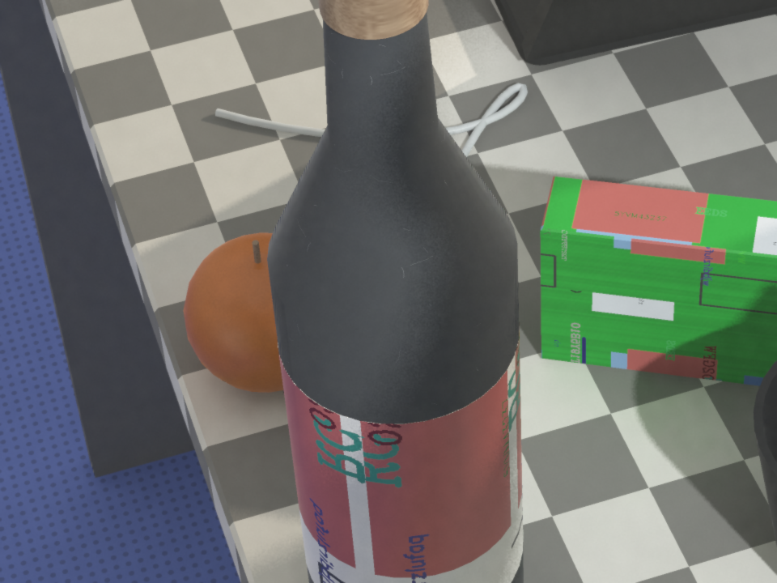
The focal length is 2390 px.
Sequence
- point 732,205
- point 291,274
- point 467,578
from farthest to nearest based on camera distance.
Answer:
point 732,205 → point 467,578 → point 291,274

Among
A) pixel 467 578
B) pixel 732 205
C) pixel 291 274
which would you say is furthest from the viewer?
pixel 732 205

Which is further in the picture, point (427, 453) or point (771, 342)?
point (771, 342)

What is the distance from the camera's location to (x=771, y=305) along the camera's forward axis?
0.888 metres

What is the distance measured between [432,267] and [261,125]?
0.356 metres

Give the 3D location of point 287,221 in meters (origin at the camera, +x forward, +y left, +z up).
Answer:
(0.711, 0.030, 0.021)

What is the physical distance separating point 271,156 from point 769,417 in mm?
286

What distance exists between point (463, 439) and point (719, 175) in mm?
303

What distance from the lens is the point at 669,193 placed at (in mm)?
894

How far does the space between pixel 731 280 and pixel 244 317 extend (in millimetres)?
181

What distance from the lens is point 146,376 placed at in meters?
1.750

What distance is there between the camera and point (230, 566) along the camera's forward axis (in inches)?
68.85

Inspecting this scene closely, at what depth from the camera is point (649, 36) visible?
3.466ft

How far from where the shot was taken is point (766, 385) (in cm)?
82.4

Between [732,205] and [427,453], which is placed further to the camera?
[732,205]

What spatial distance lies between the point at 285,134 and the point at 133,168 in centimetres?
6.7

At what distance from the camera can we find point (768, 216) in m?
0.883

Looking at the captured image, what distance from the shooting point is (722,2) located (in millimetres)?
1035

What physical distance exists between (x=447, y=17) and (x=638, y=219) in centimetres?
22.7

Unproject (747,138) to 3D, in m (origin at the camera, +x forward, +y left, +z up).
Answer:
(1.017, -0.153, 0.065)

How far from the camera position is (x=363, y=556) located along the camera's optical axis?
0.780 metres

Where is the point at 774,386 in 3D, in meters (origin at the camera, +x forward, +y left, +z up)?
(0.829, -0.134, -0.033)

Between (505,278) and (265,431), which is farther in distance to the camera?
(265,431)
